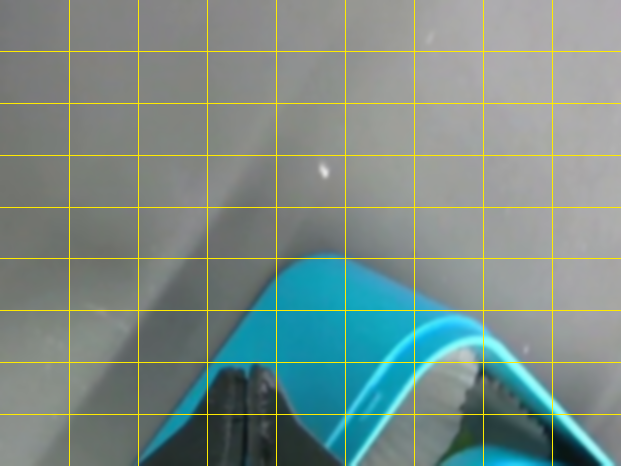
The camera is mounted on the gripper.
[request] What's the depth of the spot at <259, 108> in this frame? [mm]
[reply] About 173 mm from the camera.
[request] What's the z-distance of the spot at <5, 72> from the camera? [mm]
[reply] Approximately 136 mm.
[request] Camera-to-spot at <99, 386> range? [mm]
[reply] I'd say 166 mm.
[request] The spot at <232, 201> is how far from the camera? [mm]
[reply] Somewhere near 175 mm.
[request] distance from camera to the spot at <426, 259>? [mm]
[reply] The depth is 223 mm.
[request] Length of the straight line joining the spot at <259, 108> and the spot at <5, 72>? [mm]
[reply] About 62 mm apart.
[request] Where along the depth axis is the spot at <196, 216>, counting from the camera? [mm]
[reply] I'd say 170 mm.
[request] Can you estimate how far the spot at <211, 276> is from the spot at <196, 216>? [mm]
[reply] Estimated: 18 mm.
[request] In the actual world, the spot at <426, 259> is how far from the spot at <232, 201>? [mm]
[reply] Just about 77 mm.
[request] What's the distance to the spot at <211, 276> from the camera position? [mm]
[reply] The depth is 177 mm.
